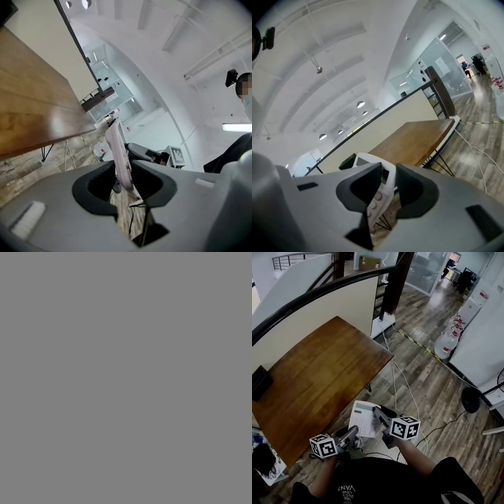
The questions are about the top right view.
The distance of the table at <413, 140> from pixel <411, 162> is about 0.178 metres.
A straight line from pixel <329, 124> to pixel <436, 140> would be 6.158 metres long.
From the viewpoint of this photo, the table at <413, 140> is 0.430 metres away.
